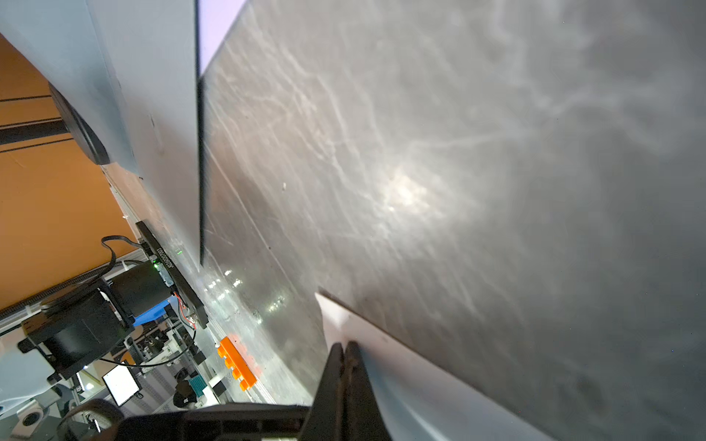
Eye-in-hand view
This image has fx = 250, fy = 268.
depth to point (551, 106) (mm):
33
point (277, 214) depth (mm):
94
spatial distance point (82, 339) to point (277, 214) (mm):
386
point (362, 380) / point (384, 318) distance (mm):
18
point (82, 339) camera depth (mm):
300
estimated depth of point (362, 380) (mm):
73
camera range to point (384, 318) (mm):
76
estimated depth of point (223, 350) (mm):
308
